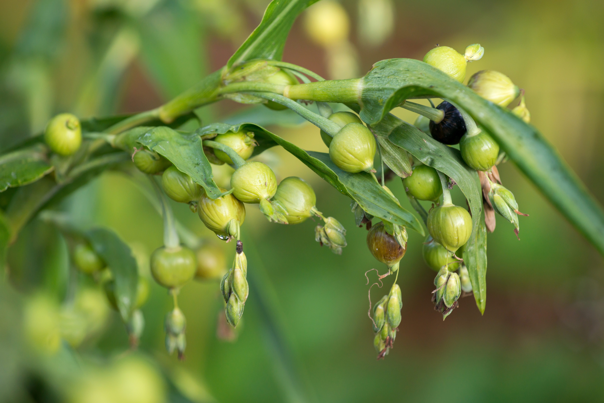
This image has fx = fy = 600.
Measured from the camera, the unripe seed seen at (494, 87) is 11.4 centimetres away.
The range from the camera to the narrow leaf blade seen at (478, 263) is 11.5 centimetres.
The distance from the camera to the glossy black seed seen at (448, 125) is 11.4 centimetres.
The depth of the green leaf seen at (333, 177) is 10.8 centimetres.
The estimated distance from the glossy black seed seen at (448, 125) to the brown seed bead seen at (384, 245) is 2.6 centimetres.
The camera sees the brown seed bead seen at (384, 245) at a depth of 11.2 centimetres.
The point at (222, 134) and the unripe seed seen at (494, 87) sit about 5.2 centimetres from each other.
